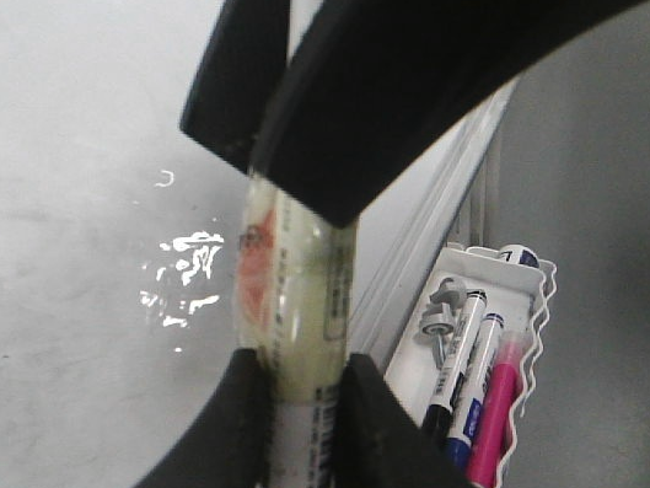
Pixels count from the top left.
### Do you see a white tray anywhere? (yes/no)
yes

